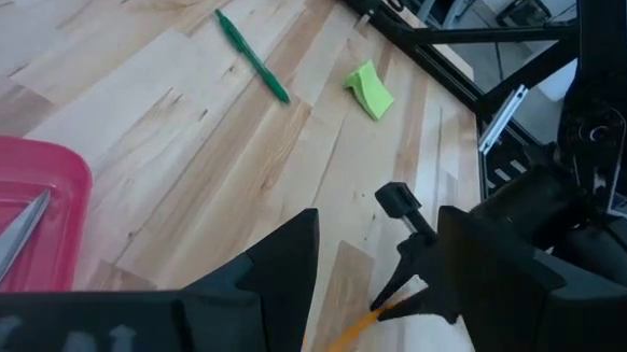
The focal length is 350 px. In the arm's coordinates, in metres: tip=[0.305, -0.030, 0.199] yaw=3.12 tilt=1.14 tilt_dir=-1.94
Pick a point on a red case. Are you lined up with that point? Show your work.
Red case: pixel (38, 165)
Where the gripper would land if lowered straight down: (180, 339)
Offset right in the picture ≈ -0.121 m
Offset up in the picture ≈ 0.083 m
Picture right, in the arm's axes = (cos(yaw), sin(yaw)) = (cos(3.12), sin(3.12)) = (-1.000, 0.022)
Picture up, in the arm's axes = (-sin(yaw), cos(yaw)) = (-0.022, -1.000)
Move = offset right × picture right + offset up × picture up = -0.121 × (-1.000, 0.022) + 0.083 × (-0.022, -1.000) = (0.119, -0.086) m
New position = tip + move = (0.305, -0.030) + (0.119, -0.086) = (0.424, -0.116) m
Length of the move = √(0.119² + (-0.086)²) = 0.147 m
Lined up (within 0.02 m)? 0.147 ≥ 0.02, so no
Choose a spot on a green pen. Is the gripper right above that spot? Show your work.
Green pen: pixel (237, 40)
Where the gripper would land if lowered straight down: (180, 339)
Offset right in the picture ≈ -0.031 m, ignoring height (the point only appears right of the landing spot because of the viewpoint)
Offset up in the picture ≈ 0.318 m
Picture right, in the arm's axes = (cos(yaw), sin(yaw)) = (cos(3.12), sin(3.12)) = (-1.000, 0.022)
Picture up, in the arm's axes = (-sin(yaw), cos(yaw)) = (-0.022, -1.000)
Move = offset right × picture right + offset up × picture up = -0.031 × (-1.000, 0.022) + 0.318 × (-0.022, -1.000) = (0.024, -0.319) m
New position = tip + move = (0.305, -0.030) + (0.024, -0.319) = (0.329, -0.349) m
Length of the move = √(0.024² + (-0.319)²) = 0.320 m
Lined up (within 0.02 m)? 0.320 ≥ 0.02, so no
